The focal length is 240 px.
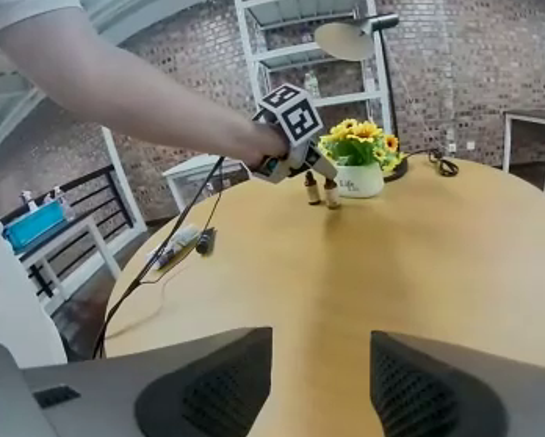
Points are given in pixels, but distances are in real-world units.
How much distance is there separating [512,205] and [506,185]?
0.379 feet

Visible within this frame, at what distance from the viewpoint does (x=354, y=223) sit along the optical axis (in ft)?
1.423

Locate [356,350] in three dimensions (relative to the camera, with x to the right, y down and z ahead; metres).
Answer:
(0.078, 0.133, 0.207)

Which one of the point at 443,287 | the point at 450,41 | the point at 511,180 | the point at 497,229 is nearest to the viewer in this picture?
the point at 443,287

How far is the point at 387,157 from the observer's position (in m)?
0.451

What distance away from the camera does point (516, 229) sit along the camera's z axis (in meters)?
0.256

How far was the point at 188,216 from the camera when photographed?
0.745 metres

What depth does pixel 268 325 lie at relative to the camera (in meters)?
0.275

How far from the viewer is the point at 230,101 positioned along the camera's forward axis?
2.403 m

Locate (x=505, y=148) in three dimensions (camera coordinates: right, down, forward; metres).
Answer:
(2.608, -0.826, 1.813)

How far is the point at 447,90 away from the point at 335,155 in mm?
2406

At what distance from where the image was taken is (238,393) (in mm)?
85

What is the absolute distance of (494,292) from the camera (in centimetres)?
19.1

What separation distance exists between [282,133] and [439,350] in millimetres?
366

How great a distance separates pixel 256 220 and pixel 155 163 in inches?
111.37

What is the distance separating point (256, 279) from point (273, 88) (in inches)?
92.22

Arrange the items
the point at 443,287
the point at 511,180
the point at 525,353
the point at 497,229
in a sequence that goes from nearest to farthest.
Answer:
the point at 525,353 < the point at 443,287 < the point at 497,229 < the point at 511,180

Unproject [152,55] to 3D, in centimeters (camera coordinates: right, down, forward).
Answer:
(-146.0, -182.5, 235.2)

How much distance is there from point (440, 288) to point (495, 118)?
2.965 meters

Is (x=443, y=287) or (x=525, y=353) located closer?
(x=525, y=353)

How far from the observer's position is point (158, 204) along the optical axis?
124.76 inches

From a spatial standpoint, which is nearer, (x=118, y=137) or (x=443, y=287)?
(x=443, y=287)

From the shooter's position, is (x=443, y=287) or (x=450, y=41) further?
(x=450, y=41)
